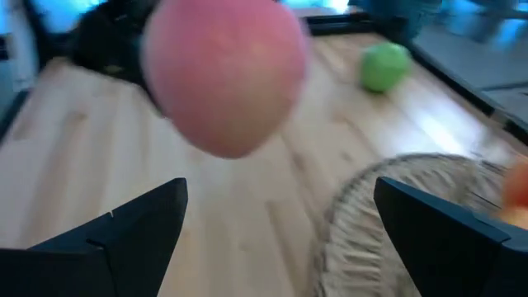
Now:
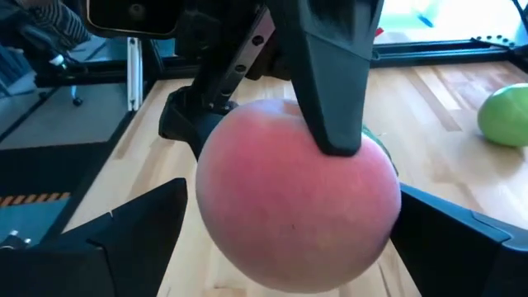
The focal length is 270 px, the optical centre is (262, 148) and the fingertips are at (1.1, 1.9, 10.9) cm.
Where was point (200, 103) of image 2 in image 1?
[126, 25]
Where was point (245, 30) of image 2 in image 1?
out of view
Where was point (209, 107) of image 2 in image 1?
[134, 27]
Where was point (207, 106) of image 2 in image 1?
[132, 26]
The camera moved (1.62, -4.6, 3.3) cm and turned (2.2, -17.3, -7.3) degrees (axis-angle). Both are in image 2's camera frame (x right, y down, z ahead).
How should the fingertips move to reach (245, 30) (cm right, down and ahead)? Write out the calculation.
Match in image 1: out of view, so can't triangulate
Depth: about 13.3 cm
Right of the camera = (x - centre x) * depth / focal length = (245 - 262) * 13.3 / 270 = -0.8 cm
Down from the camera = (y - centre y) * depth / focal length = (30 - 148) * 13.3 / 270 = -5.8 cm
Offset = (right, down, depth) - fingertips = (-0.8, -5.8, 13.3) - (1.1, 1.9, 10.9) = (-1.9, -7.7, 2.4) cm
Between the fingers? no
